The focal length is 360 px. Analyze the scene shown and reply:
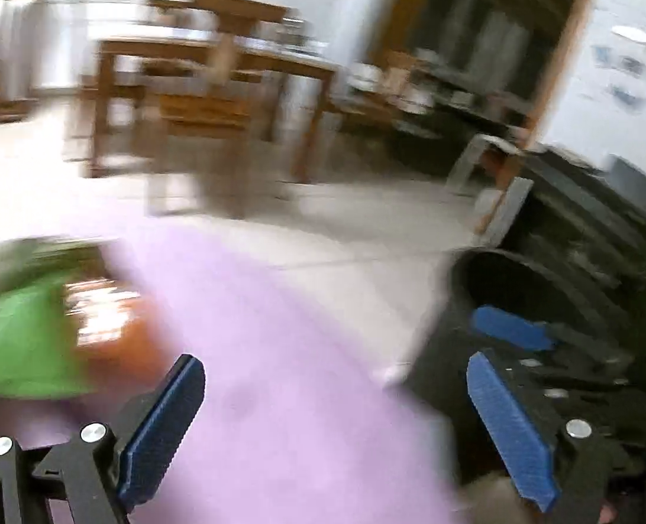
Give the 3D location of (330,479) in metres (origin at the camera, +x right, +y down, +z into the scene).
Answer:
(0.003, 0.124, 0.182)

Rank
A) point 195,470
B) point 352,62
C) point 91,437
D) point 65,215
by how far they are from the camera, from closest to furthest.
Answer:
1. point 91,437
2. point 195,470
3. point 65,215
4. point 352,62

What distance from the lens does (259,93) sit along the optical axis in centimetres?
317.9

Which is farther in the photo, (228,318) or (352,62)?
(352,62)

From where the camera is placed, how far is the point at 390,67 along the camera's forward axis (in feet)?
8.80

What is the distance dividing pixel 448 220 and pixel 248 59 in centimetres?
176.7

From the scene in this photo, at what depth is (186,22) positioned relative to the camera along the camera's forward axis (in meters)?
2.55

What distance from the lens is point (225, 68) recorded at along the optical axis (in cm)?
127.8

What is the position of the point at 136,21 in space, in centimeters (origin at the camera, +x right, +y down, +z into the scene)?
(-164.5, -208.3, 236.5)

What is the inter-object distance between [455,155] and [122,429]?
3778 mm

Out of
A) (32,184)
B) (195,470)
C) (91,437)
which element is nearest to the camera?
(91,437)

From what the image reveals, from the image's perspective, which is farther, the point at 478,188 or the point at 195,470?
the point at 478,188

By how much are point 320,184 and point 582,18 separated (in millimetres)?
2208

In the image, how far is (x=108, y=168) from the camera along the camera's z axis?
5.795ft

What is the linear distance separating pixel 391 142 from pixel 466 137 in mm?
836

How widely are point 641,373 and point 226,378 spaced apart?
0.23m

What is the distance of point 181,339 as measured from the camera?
0.23 m

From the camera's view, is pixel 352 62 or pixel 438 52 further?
pixel 438 52

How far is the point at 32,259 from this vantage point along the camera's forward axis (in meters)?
0.20

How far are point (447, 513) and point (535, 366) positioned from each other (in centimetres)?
11.3

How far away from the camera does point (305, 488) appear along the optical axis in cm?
17.3

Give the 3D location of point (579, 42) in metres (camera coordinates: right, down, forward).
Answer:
(1.665, -1.454, 1.628)

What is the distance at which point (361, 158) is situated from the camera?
307.6 centimetres
